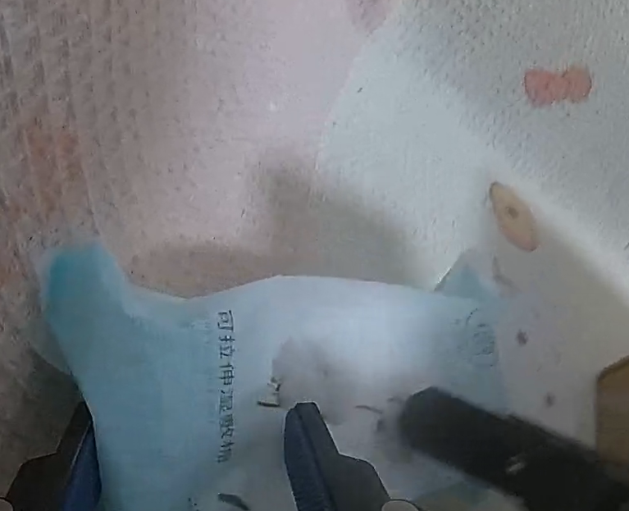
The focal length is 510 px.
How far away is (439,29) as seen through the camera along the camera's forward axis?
1.183ft

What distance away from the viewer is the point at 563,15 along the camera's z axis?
335 mm

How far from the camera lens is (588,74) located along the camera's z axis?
364 mm

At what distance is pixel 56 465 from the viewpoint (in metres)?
0.08

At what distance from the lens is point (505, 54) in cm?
36.9

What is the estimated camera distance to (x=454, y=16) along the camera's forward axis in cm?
35.4

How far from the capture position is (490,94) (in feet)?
1.26

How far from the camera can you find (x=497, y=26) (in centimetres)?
35.4
